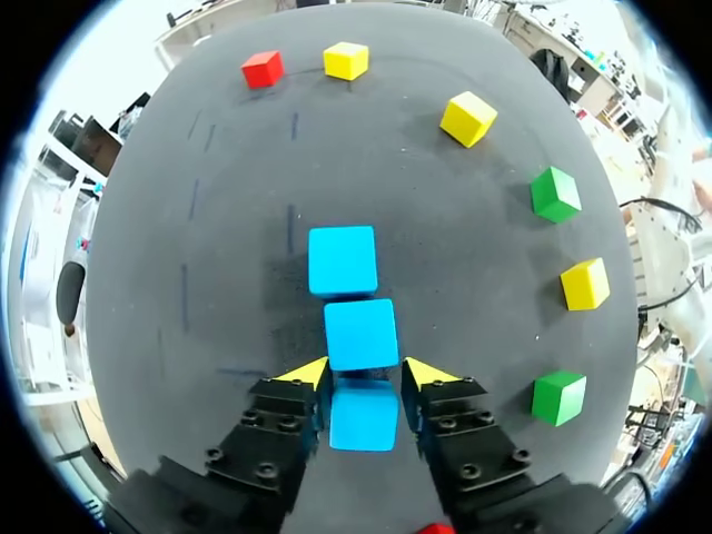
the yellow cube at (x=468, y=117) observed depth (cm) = 12.6
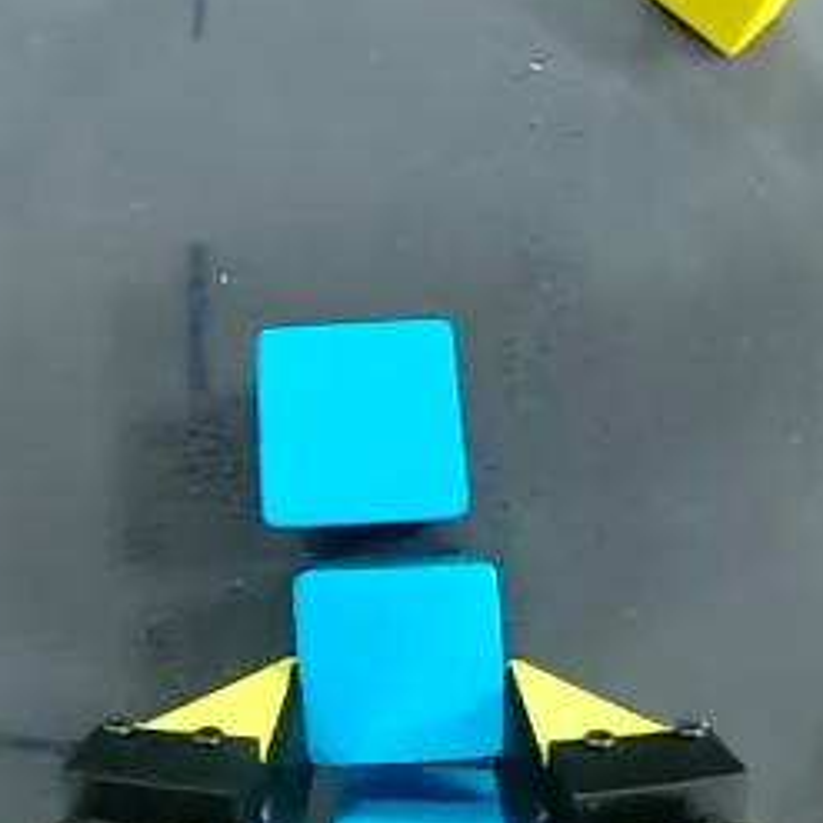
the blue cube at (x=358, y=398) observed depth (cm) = 10.3
